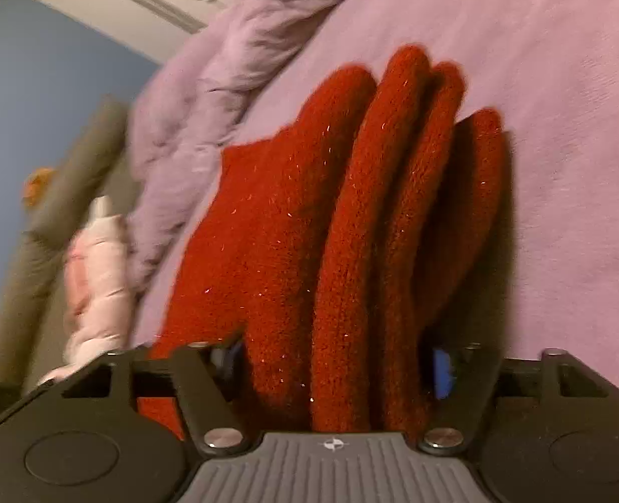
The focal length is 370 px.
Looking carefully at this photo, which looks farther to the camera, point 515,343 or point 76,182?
point 76,182

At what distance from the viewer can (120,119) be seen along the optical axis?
162.5 centimetres

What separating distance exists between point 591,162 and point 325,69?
429 millimetres

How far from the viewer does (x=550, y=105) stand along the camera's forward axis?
14.9 centimetres

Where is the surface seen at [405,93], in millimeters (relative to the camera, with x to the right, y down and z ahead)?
(31, -52, 112)

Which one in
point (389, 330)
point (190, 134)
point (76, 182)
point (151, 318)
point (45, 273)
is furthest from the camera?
point (76, 182)

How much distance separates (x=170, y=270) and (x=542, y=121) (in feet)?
2.475

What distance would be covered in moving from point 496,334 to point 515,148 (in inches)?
3.72

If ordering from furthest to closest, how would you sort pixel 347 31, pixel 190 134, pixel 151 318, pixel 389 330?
pixel 190 134 > pixel 151 318 > pixel 347 31 > pixel 389 330

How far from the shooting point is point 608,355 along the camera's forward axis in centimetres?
9.3

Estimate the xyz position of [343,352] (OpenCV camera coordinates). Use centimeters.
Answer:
(0.8, 2.5, 9.2)

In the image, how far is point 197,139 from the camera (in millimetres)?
853

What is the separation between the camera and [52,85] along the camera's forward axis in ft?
5.456

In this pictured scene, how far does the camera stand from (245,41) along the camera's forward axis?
70.4 cm

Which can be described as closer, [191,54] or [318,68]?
[318,68]

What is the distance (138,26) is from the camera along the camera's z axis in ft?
6.147

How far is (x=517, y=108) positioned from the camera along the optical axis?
0.168m

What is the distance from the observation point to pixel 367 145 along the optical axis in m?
0.105

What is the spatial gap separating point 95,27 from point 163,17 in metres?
0.555

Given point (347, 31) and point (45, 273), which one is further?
point (45, 273)

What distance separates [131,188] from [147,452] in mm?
1557

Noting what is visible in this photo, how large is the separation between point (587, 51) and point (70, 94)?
2.365 m

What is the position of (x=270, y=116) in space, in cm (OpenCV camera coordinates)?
(-7.1, -23.8, 62.9)
